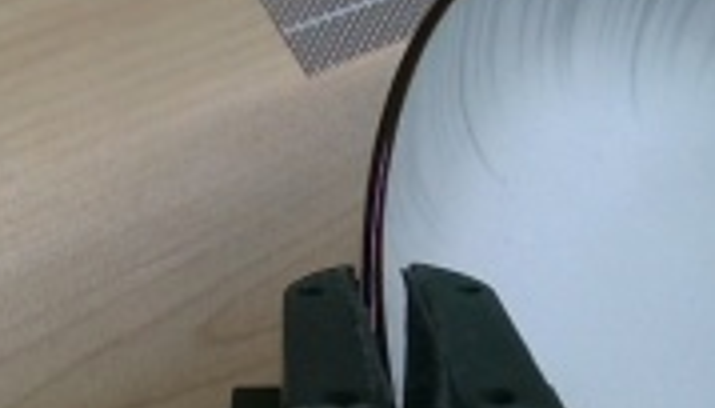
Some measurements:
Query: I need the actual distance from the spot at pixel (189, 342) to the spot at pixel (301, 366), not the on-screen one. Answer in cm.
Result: 9.2 centimetres
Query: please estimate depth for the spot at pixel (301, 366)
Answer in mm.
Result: 86 millimetres
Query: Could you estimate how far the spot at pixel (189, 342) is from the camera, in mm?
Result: 173 millimetres
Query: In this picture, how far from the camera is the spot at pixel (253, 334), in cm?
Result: 17.7 centimetres
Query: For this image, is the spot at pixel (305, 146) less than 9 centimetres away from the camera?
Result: no
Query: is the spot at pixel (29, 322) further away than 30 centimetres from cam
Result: no
